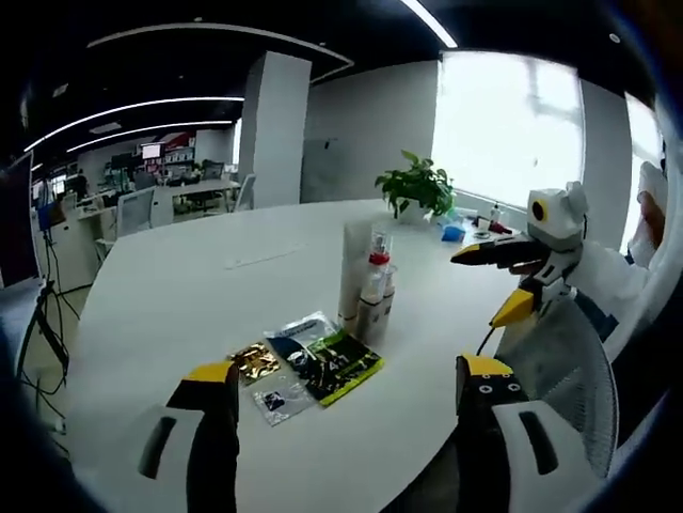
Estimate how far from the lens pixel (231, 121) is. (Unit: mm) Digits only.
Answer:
4903
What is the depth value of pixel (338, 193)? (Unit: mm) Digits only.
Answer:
3423
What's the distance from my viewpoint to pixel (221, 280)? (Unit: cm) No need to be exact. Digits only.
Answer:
47
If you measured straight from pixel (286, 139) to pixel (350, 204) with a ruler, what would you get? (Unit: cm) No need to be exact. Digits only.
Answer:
196
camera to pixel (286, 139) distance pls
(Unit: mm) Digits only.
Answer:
2677
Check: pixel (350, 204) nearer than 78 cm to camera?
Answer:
no
